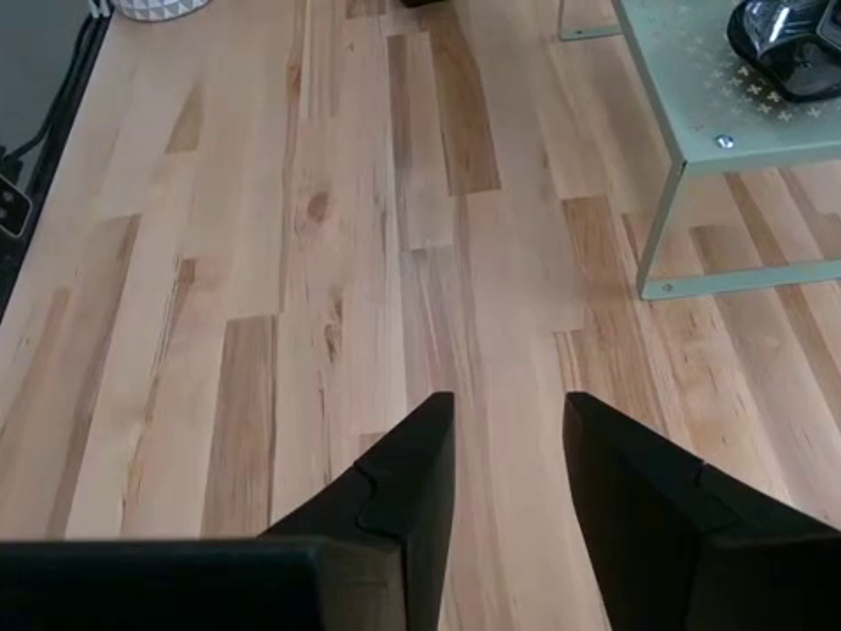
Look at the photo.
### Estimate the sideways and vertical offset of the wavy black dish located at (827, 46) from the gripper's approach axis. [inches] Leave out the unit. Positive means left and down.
-6.9, -3.3

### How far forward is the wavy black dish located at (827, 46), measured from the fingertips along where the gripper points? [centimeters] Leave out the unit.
22.2

